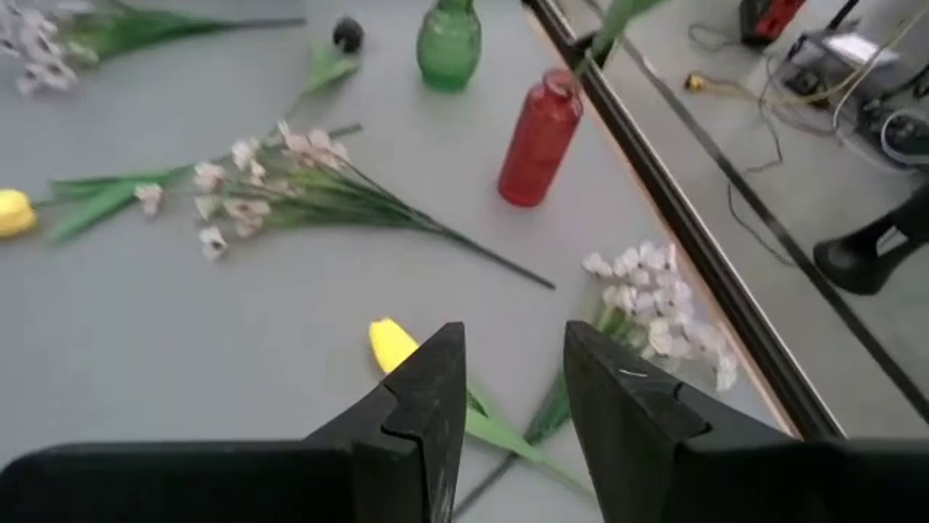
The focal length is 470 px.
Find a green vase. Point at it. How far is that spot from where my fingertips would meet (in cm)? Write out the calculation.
Where the fingertips would meet: pixel (516, 343), depth ~ 10.9 cm
Green vase: pixel (450, 31), depth ~ 50.8 cm
Ahead = object depth - fingertip depth = 50.8 - 10.9 = 39.9 cm
Right of the fingertips ~ -3.2 cm
Down from the fingertips ~ -27.0 cm
Distance = sqrt(ahead**2 + right**2 + down**2) = sqrt(39.9**2 + (-3.2)**2 + (-27.0)**2) = 48.3 cm
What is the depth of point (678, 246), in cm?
49.5
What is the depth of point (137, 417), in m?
0.32
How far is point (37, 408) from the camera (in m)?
0.31
